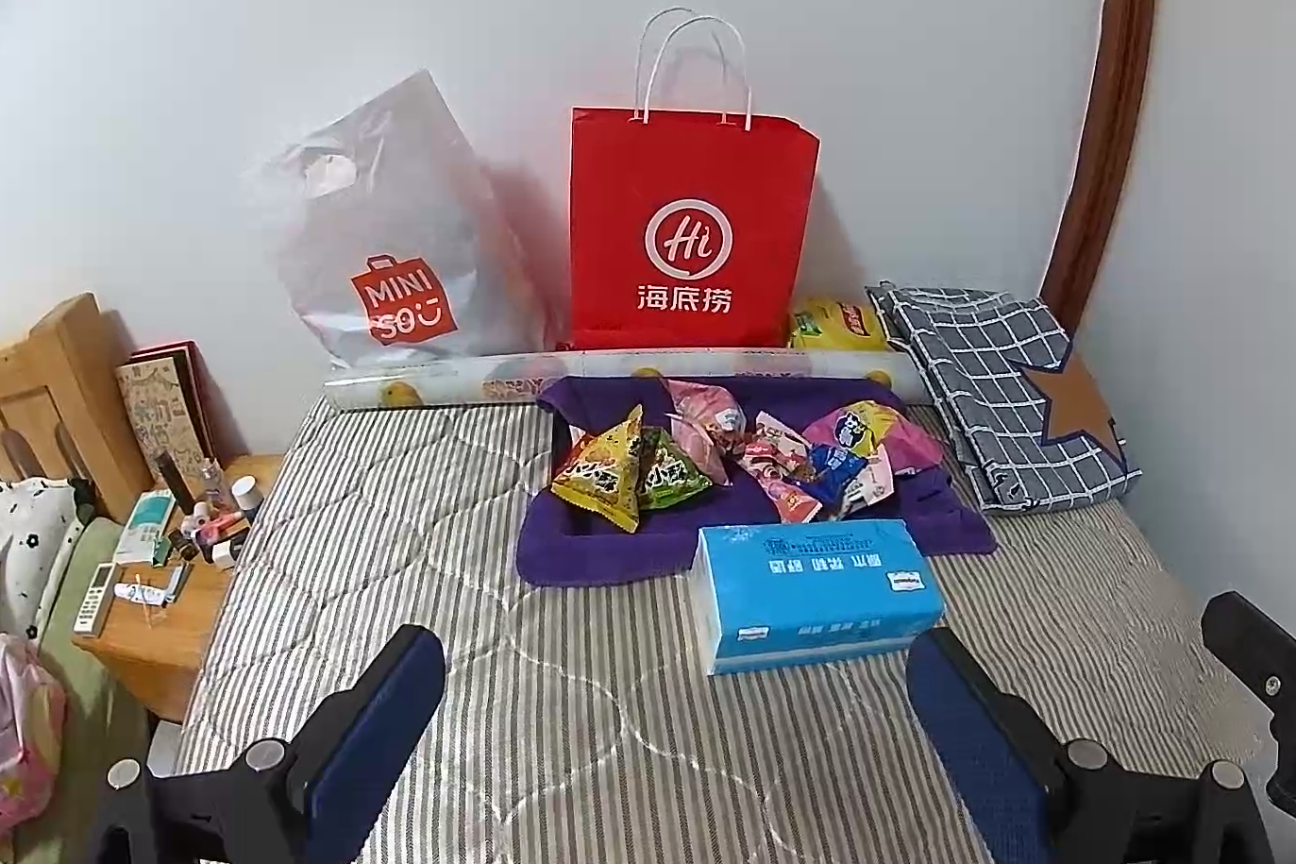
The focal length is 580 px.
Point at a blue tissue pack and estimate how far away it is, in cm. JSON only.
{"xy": [829, 590], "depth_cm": 34.7}
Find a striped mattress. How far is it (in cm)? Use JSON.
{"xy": [609, 838], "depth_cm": 27.4}
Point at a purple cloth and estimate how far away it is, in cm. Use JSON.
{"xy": [567, 548], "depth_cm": 39.1}
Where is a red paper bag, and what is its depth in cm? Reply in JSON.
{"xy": [687, 207], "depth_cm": 50.7}
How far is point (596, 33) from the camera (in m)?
0.470
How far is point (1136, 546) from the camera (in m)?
0.480
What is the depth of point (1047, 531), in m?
0.487
